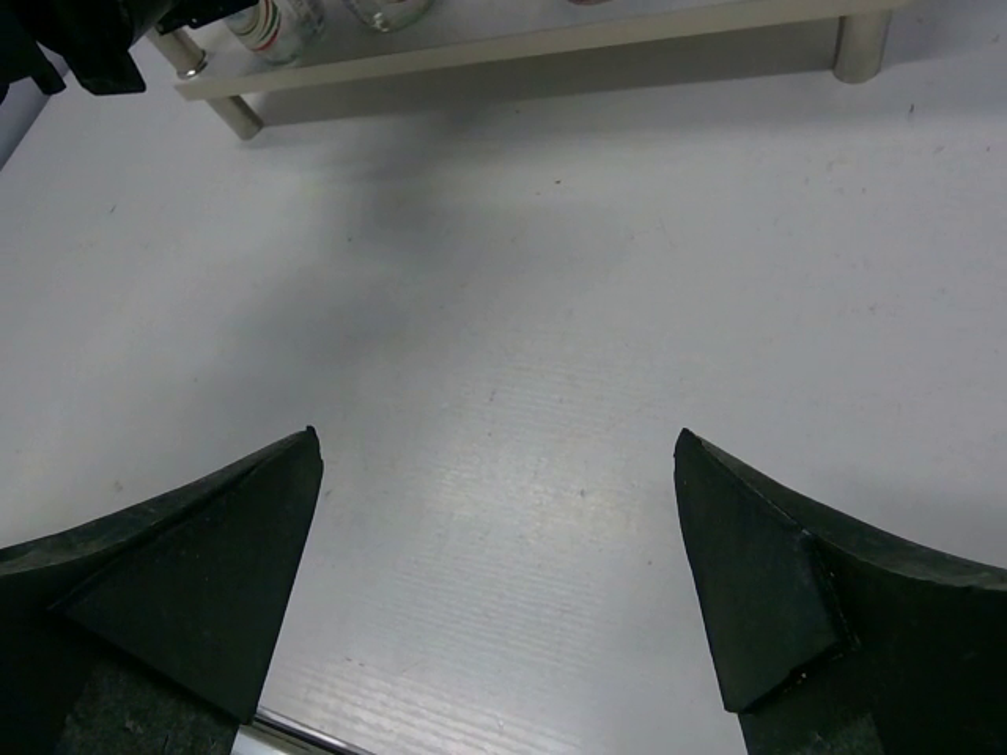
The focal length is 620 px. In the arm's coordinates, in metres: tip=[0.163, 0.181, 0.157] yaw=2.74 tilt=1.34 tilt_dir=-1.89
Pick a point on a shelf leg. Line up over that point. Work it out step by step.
Shelf leg: at (861, 30)
Where the gripper would land: (623, 554)
Offset right in the picture ≈ 0.149 m
Offset up in the picture ≈ 0.253 m
Picture right, in the arm's axes = (cos(yaw), sin(yaw)) = (cos(2.74), sin(2.74)) = (-0.920, 0.391)
Picture up, in the arm's axes = (-sin(yaw), cos(yaw)) = (-0.391, -0.920)
Move = offset right × picture right + offset up × picture up = 0.149 × (-0.920, 0.391) + 0.253 × (-0.391, -0.920) = (-0.236, -0.175) m
Goal = tip + move = (0.163, 0.181) + (-0.236, -0.175) = (-0.073, 0.006) m
Distance to move = √((-0.236)² + (-0.175)²) = 0.294 m
Lined up before moving (within 0.02 m)? 0.294 ≥ 0.02, so no
